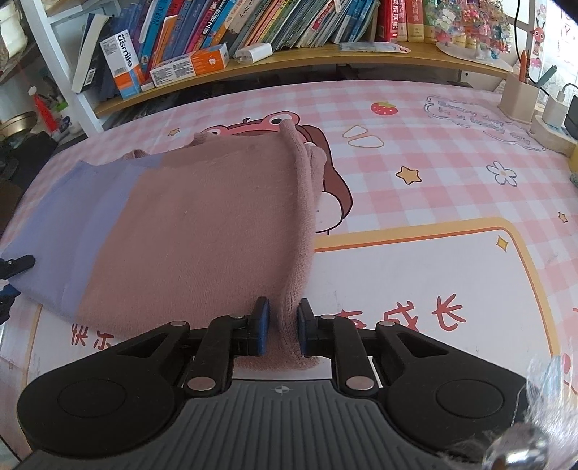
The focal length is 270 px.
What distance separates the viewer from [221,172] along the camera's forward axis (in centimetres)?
22.0

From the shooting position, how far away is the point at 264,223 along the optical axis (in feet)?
0.571

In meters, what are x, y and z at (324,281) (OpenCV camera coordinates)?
(0.031, 0.028, 0.190)

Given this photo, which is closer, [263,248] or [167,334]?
[167,334]

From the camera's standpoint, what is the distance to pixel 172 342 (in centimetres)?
7.3

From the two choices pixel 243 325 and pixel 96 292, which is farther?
pixel 96 292

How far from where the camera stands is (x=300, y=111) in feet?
1.103

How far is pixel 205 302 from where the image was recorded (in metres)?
0.156

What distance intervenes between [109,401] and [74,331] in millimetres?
214

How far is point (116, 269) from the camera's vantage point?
182 mm

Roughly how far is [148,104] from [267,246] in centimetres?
56.8

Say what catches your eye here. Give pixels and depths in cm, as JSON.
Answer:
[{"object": "pink checked worktop", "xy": [416, 118], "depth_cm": 29.6}]

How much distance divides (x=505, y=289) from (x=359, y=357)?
0.178m

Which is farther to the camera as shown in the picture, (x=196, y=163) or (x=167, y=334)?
(x=196, y=163)

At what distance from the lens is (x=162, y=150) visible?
0.340 meters

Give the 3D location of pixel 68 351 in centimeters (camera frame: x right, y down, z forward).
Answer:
(-20.3, 10.5, 18.3)

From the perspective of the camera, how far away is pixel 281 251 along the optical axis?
158 millimetres

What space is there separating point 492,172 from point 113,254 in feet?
1.254
